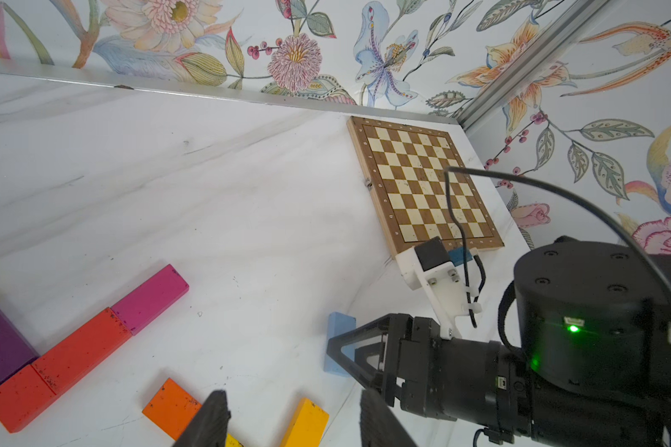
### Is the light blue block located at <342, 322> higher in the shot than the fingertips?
Yes.

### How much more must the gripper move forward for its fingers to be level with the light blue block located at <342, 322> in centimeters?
19 centimeters.

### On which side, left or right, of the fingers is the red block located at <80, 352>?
Left.

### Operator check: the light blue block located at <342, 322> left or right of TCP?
Right.

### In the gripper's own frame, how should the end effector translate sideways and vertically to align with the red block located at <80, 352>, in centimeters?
17 centimeters left; 8 centimeters down.

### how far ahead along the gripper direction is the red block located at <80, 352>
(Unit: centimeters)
10 centimeters.

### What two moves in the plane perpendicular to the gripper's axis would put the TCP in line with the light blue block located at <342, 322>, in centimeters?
5 centimeters right; 13 centimeters down.

